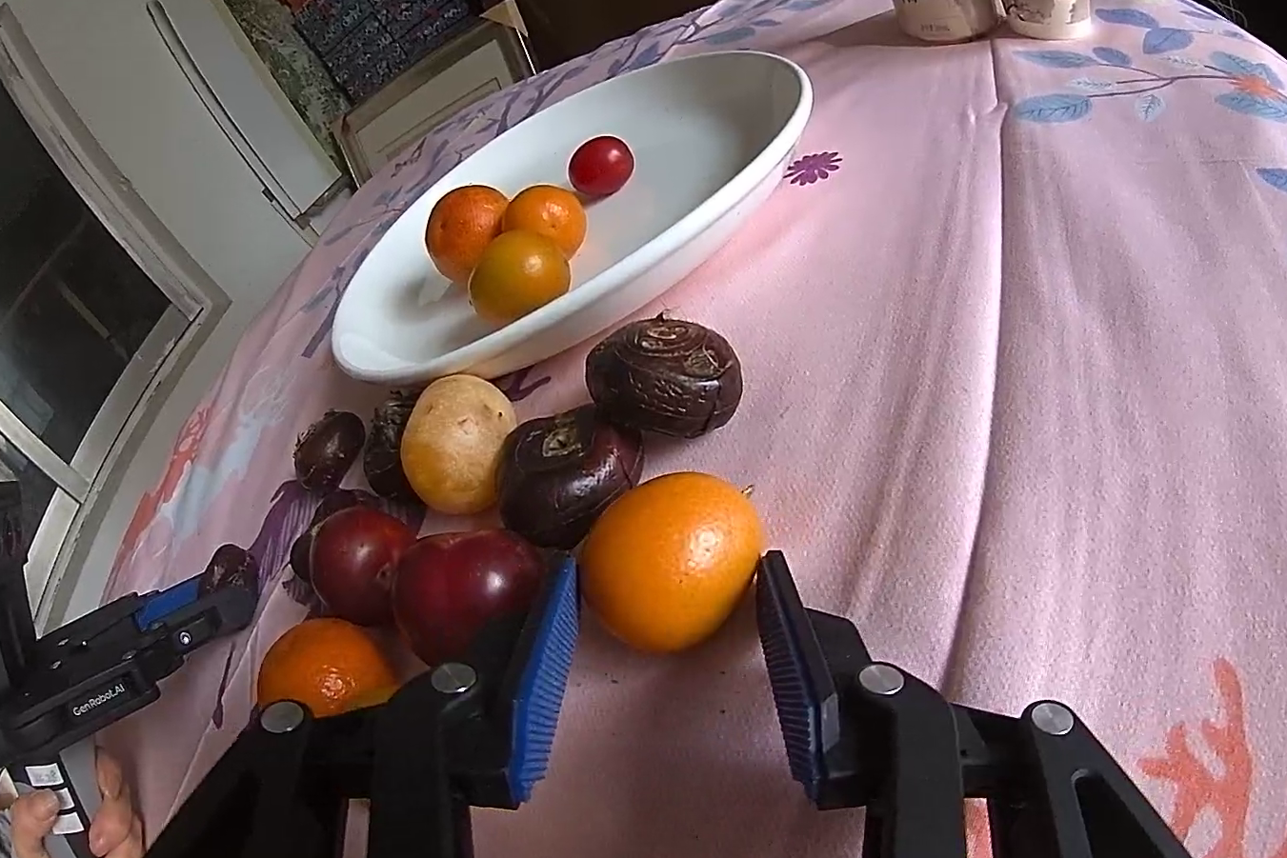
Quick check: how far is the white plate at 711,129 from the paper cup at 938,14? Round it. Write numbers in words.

Sixteen centimetres.

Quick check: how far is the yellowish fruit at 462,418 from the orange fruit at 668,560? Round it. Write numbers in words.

Nine centimetres.

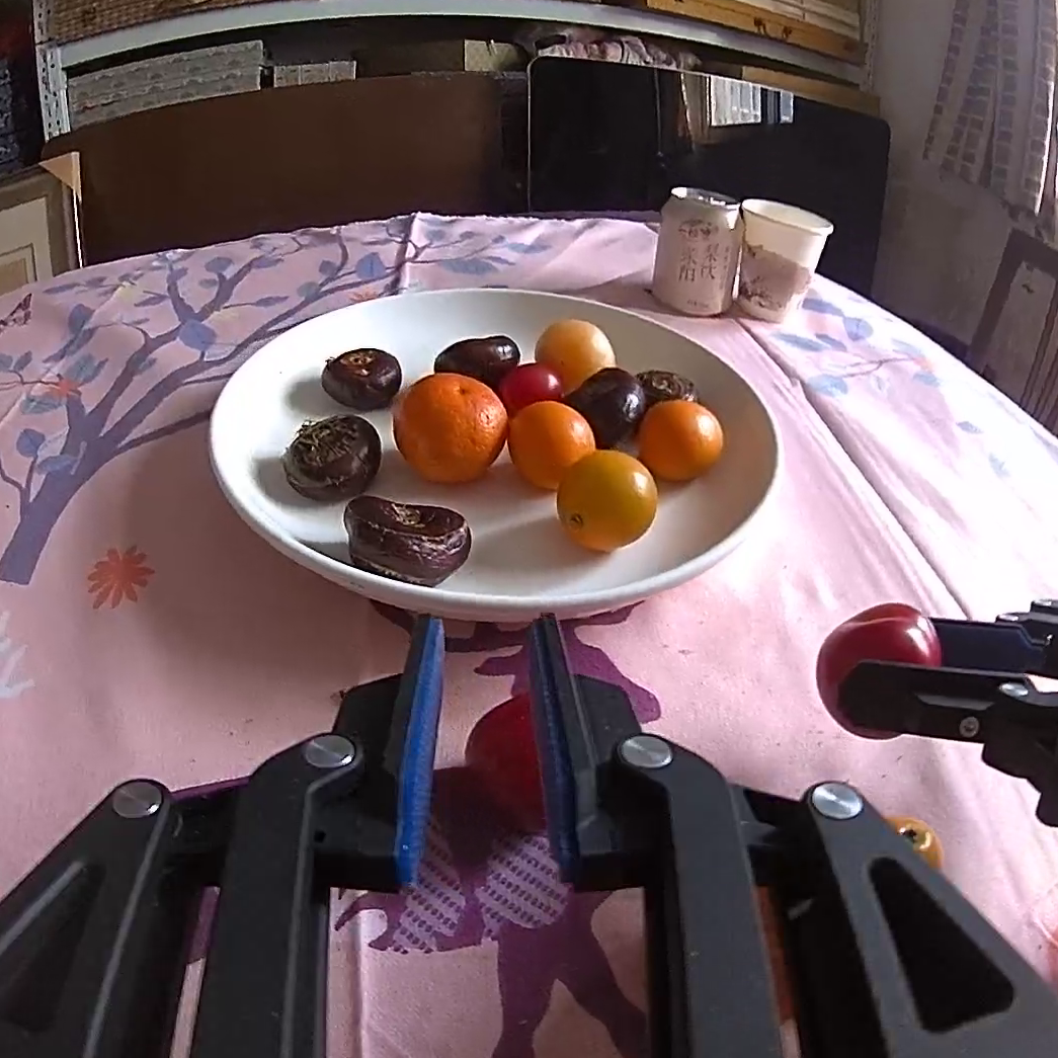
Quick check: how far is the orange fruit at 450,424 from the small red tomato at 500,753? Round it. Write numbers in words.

Thirteen centimetres.

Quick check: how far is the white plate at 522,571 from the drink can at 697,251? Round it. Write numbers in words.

Thirty-one centimetres.

